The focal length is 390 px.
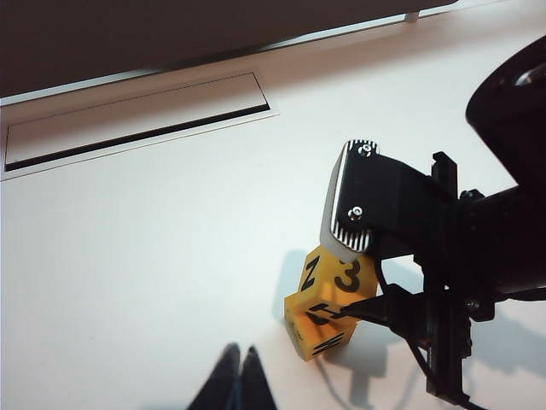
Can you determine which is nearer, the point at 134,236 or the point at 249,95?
the point at 134,236

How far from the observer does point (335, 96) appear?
1.996ft

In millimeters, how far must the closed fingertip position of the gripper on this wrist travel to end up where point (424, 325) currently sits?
171

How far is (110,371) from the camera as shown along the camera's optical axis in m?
0.380

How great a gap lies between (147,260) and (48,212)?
0.154 meters

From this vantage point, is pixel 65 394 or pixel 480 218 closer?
pixel 480 218

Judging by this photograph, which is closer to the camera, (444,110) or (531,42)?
(444,110)

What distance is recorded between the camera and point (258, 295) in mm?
423

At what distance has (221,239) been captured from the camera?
46.4 centimetres

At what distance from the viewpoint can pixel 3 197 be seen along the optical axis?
0.505 metres

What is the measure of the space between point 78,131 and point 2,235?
0.594 feet

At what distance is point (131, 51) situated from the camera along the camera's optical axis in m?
0.585

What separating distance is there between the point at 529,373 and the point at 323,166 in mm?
320

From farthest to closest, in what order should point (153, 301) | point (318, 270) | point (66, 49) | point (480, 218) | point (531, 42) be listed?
1. point (531, 42)
2. point (66, 49)
3. point (153, 301)
4. point (318, 270)
5. point (480, 218)

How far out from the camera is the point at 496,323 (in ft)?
1.317

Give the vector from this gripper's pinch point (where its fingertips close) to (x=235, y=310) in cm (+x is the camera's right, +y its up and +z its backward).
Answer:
(-3.9, -7.3, -31.9)

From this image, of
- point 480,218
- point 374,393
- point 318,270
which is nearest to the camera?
point 480,218

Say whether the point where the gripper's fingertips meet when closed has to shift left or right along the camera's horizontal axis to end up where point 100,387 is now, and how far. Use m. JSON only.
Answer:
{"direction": "left", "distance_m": 0.163}

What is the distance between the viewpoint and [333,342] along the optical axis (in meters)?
0.367

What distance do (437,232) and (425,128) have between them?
0.372 metres

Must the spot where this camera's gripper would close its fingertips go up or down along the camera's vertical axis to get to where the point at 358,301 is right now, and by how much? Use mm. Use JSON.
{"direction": "down", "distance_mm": 33}

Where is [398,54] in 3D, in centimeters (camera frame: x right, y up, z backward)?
(20.4, 26.1, -66.9)

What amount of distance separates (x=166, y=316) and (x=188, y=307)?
0.023m

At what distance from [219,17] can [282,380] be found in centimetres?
50.7

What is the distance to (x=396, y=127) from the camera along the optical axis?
1.861ft

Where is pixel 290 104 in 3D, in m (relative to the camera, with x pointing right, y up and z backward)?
(0.016, 0.157, -0.599)

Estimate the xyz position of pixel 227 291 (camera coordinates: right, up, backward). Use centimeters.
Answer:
(-5.8, -9.4, -42.6)
